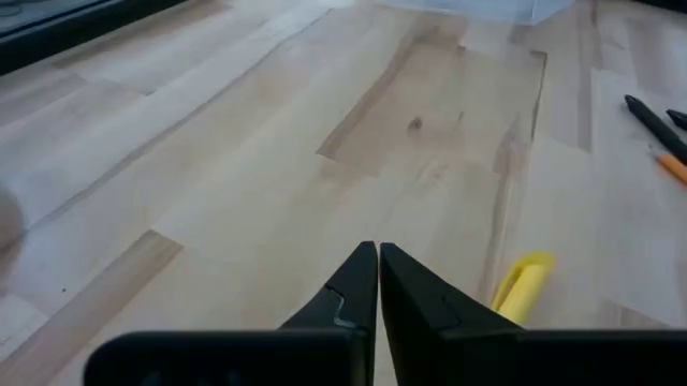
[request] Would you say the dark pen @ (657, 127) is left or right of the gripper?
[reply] right
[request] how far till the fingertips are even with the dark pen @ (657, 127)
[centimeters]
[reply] roughly 18 cm
